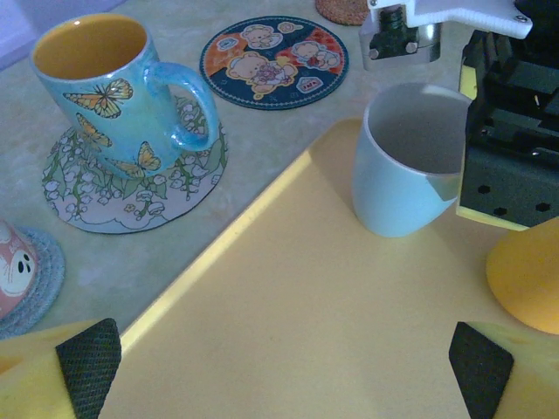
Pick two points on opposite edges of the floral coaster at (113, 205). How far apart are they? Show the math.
True span ≈ 17.2 cm
Edge pixels: (42, 182), (221, 177)
Span in pixels = √((221 − 42)² + (182 − 177)²) = 179 px
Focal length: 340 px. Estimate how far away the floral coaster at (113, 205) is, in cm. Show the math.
Depth = focal length × true span / span in pixels = 340 × 17.2 / 179 = 32.7 cm
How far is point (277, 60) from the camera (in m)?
0.419
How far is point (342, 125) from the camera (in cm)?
34.9
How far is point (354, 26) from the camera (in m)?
0.459
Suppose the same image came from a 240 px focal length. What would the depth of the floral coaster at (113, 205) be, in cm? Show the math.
Depth = focal length × true span / span in pixels = 240 × 17.2 / 179 = 23.1 cm
